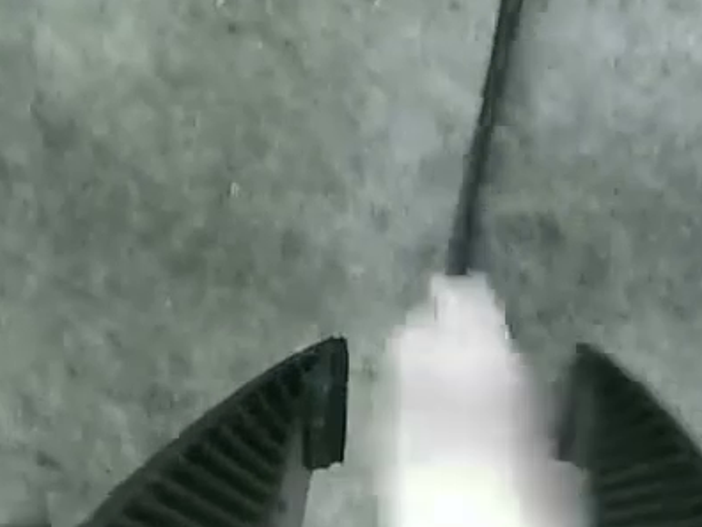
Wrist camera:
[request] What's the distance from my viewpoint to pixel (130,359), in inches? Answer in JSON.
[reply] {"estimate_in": 7}
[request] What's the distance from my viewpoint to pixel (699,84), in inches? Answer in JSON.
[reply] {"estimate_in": 5}
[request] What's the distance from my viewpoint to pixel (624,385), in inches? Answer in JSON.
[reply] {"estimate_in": 5}
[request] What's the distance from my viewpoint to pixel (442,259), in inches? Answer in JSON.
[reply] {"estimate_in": 6}
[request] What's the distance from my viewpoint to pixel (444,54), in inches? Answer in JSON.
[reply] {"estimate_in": 6}
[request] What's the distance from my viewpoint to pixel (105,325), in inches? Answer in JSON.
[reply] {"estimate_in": 7}
